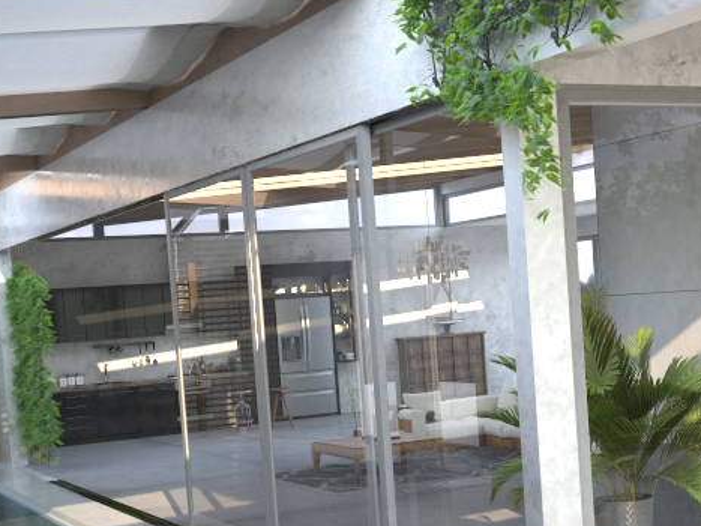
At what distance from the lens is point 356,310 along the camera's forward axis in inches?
296

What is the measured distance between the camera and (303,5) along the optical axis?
7.97 m

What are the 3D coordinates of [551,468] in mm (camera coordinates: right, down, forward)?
(894, 910, 5835)

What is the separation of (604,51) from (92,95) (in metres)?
6.01

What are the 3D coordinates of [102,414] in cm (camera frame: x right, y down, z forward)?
(-363, 223, 1978)

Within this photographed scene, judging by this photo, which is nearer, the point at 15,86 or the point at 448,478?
the point at 448,478

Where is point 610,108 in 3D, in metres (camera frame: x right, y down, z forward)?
(1.20, -0.71, 6.14)

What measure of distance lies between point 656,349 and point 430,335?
4.12ft

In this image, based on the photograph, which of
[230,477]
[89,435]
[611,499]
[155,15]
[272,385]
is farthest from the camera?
[89,435]

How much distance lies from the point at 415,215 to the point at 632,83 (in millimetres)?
1413

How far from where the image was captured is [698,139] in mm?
6347

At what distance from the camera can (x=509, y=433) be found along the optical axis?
622 cm

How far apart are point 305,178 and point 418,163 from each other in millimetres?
1297

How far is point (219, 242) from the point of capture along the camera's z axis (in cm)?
953

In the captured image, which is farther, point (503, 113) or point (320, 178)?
point (320, 178)

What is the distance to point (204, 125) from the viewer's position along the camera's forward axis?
9632mm

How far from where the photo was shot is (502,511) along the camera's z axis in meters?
6.31

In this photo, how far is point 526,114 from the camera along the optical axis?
537 cm

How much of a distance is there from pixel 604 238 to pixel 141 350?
50.2ft

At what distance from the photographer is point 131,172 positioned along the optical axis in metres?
11.4

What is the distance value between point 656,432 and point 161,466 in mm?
10587

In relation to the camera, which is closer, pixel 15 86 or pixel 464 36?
pixel 464 36

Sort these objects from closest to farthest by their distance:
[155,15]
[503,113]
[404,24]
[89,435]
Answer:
[503,113] < [404,24] < [155,15] < [89,435]
